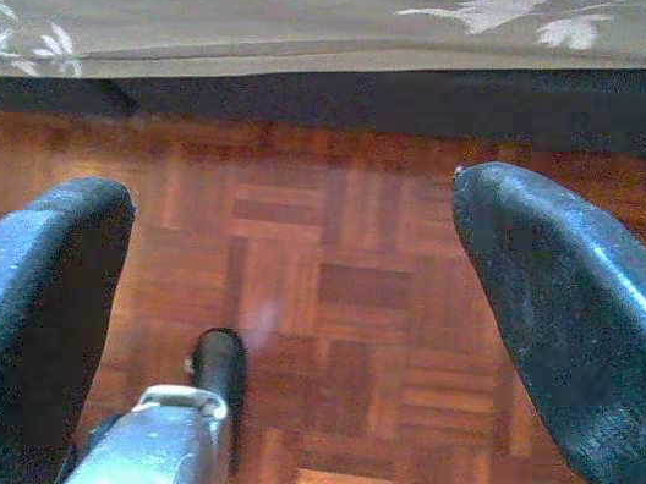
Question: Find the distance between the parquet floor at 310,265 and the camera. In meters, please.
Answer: 0.674 meters.

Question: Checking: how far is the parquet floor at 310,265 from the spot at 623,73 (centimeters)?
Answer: 40.7 centimeters.

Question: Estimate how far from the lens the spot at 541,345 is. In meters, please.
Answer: 0.076 meters.

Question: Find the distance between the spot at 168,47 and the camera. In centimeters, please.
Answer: 42.6 centimeters.

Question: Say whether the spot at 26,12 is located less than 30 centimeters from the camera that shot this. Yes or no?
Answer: No.

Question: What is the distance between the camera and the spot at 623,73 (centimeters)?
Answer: 44.6 centimeters.

